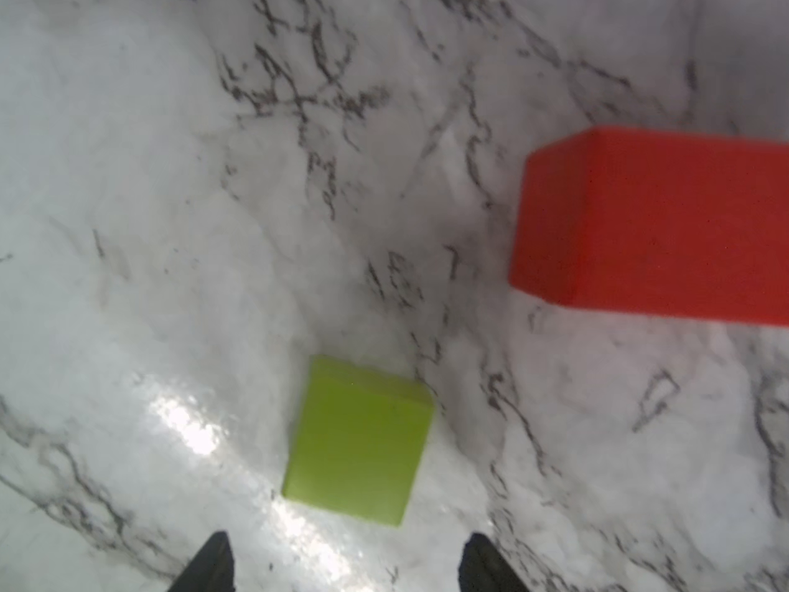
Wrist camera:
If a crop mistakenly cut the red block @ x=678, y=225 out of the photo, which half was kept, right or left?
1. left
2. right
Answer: 1
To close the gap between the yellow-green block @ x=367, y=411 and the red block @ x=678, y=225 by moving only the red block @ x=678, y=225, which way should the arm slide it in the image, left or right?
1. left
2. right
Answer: 1
